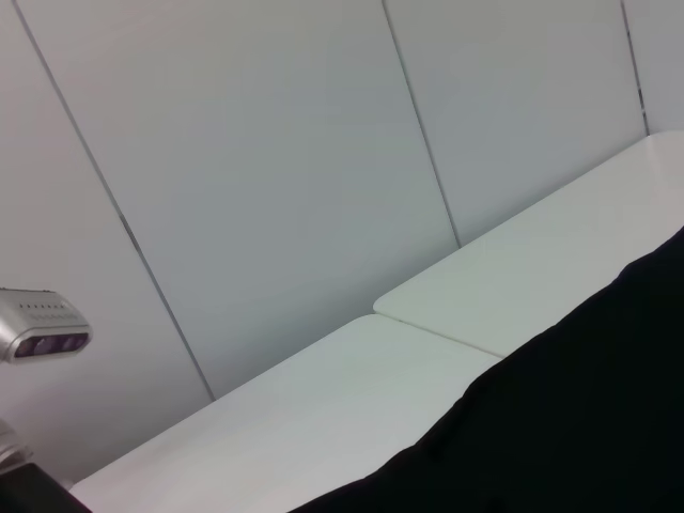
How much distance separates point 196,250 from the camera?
30.24 inches

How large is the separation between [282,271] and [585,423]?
445mm

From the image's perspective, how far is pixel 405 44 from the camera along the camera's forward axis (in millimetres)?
839

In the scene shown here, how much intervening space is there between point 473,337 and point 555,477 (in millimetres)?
230

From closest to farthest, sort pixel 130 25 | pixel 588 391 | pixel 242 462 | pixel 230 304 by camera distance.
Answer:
1. pixel 588 391
2. pixel 242 462
3. pixel 130 25
4. pixel 230 304

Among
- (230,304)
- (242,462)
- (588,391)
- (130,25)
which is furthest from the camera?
(230,304)

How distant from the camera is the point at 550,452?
45.5 cm

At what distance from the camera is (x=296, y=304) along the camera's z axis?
839 millimetres

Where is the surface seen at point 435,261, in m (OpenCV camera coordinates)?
(0.125, 0.003, 0.922)

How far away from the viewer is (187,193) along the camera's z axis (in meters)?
0.752

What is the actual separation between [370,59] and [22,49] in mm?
393

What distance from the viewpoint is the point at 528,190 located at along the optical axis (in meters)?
0.970

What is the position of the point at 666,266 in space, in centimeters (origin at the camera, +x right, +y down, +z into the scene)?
(30.8, 0.7, 63.3)

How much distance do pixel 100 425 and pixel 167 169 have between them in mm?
307

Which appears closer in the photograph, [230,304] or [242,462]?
[242,462]

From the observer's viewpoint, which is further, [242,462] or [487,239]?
[487,239]

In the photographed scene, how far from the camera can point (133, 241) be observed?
735mm

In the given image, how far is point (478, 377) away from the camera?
0.572 m

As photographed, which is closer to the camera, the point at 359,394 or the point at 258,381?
the point at 359,394

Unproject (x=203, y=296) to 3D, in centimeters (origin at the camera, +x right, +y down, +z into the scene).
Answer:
(-17.4, 4.5, 78.3)

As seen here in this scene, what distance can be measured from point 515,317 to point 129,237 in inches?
16.95

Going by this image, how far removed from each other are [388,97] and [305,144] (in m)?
0.131

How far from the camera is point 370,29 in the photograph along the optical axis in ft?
2.670
